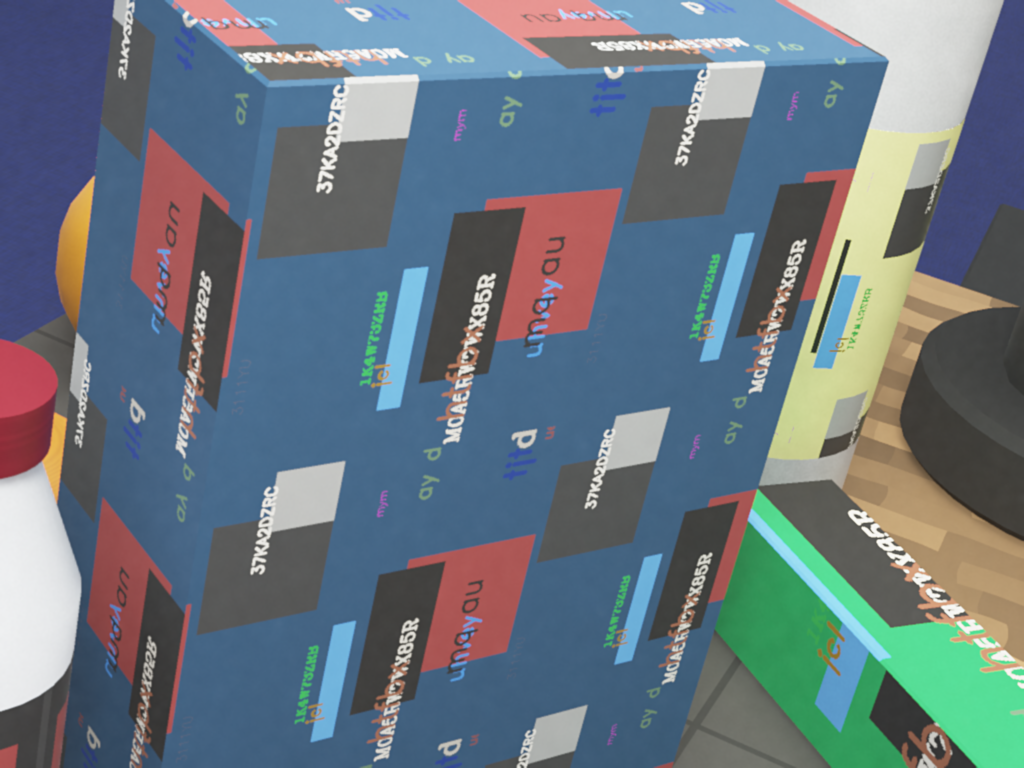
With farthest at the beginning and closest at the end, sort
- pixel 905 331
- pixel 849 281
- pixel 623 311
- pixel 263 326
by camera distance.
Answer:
pixel 905 331, pixel 849 281, pixel 623 311, pixel 263 326

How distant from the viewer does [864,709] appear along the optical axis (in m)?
0.544

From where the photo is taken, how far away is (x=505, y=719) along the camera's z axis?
18.76 inches

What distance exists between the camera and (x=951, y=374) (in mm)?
721

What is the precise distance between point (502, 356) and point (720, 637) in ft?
0.709

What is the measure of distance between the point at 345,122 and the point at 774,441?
0.947 feet

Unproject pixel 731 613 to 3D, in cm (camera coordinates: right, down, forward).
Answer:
(6.5, 6.8, 59.7)

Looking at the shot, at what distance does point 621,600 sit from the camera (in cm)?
47.8

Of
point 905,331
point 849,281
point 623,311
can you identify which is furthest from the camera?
point 905,331

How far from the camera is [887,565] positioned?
0.580m

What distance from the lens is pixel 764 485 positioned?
606 millimetres

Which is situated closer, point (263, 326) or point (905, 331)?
point (263, 326)

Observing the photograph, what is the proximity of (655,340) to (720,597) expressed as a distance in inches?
3.56

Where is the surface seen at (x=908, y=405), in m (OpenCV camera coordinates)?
(0.145, 0.008, 0.742)

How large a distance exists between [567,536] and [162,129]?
0.442 feet

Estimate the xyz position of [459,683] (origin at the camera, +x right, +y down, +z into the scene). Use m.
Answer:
(-0.012, 0.068, 0.460)

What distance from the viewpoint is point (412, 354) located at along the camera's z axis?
1.311ft

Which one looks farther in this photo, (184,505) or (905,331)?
(905,331)

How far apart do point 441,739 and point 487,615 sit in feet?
0.114

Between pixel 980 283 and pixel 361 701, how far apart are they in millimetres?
1689

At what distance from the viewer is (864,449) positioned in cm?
73.3

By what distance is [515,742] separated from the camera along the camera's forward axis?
483 millimetres

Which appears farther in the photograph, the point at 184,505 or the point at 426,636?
the point at 426,636
